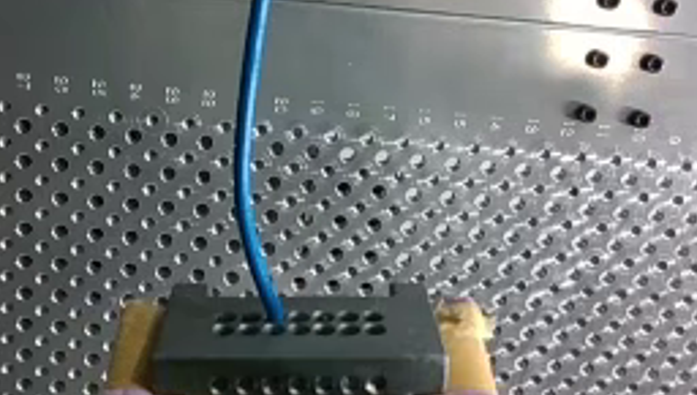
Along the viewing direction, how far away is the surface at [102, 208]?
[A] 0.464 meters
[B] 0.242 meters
A

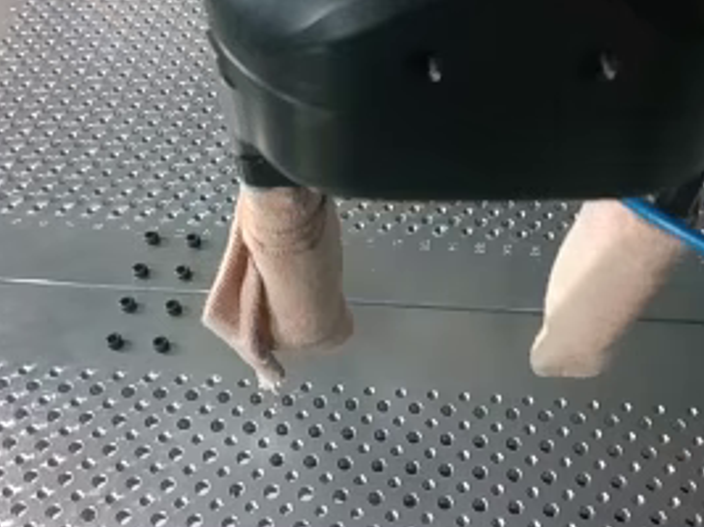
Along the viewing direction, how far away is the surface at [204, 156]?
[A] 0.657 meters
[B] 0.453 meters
A

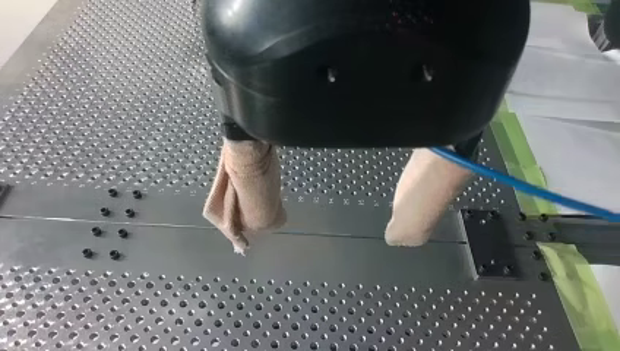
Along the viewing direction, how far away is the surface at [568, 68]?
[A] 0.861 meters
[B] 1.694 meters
A

